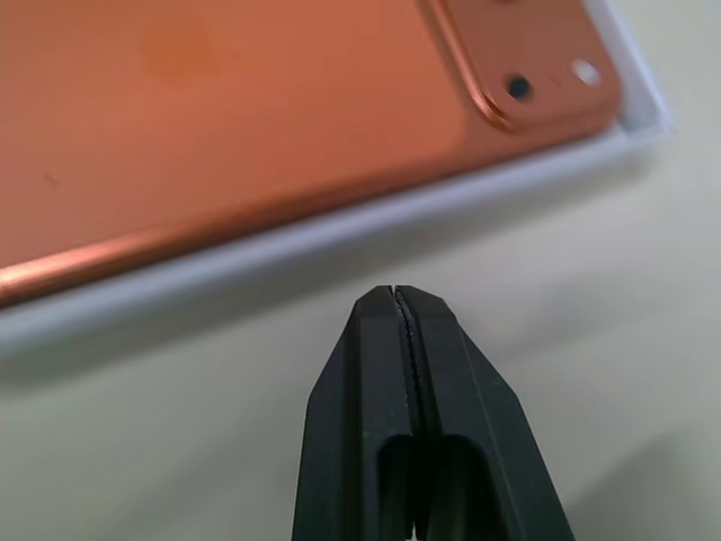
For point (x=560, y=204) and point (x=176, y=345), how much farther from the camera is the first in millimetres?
23
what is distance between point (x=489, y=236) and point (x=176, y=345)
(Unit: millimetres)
81
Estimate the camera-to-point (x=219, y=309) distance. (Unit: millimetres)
101
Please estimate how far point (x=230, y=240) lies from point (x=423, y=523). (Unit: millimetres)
68
